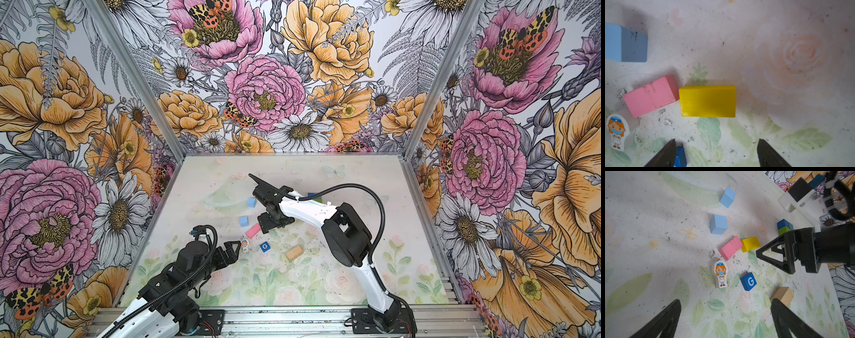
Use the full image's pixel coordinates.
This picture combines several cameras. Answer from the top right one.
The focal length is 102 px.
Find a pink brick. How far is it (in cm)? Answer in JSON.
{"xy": [651, 96], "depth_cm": 11.5}
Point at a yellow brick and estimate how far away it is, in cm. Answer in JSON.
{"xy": [708, 101], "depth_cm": 10.8}
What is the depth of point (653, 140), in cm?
14.4
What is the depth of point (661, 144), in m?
0.144
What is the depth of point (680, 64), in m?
0.119
